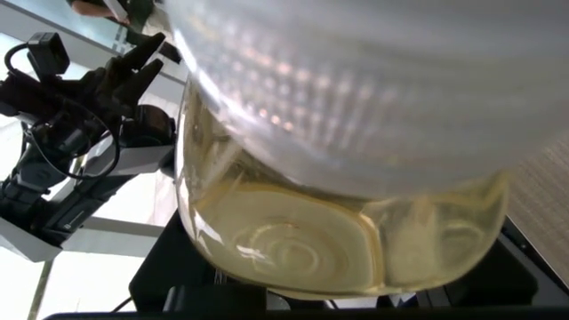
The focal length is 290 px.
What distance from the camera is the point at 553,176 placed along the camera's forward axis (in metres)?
0.25

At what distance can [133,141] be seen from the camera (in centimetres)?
44.8

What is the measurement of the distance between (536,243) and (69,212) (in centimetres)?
59.4

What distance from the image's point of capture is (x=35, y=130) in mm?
388

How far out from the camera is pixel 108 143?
43.2cm

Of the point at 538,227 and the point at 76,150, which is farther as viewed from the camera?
the point at 76,150

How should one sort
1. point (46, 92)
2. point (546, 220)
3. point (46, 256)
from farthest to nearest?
1. point (46, 256)
2. point (46, 92)
3. point (546, 220)

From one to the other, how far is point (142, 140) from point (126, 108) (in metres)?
0.07

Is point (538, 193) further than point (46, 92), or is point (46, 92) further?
point (46, 92)

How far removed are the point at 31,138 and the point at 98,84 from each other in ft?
0.37

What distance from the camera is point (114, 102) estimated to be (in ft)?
1.30

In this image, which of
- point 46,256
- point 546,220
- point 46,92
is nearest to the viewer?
point 546,220

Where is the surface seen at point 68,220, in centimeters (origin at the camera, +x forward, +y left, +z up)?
(46.5, 34.6, -9.8)

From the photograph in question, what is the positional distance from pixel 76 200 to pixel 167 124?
0.604 feet

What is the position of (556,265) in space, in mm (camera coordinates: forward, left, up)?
(230, -215, -83)

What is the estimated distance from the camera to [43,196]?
45.6cm

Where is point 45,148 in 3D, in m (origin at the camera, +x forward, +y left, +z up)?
(0.395, 0.326, 0.015)

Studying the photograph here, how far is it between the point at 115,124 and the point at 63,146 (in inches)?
2.85

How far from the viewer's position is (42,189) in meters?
0.43

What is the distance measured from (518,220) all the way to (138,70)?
1.633 feet

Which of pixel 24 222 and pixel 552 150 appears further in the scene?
pixel 24 222

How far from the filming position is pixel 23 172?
411 millimetres

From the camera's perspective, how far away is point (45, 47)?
0.38 metres
